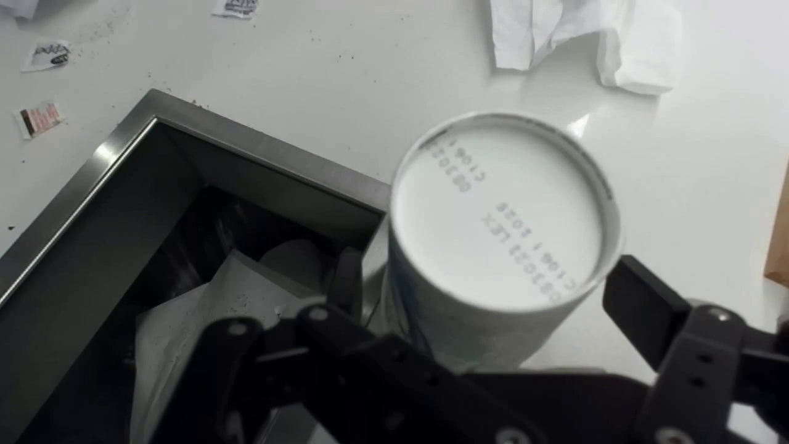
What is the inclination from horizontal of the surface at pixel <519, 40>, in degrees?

21

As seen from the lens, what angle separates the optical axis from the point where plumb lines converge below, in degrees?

25

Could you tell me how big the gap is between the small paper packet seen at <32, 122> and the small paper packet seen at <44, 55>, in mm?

29

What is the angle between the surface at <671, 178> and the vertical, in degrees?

90

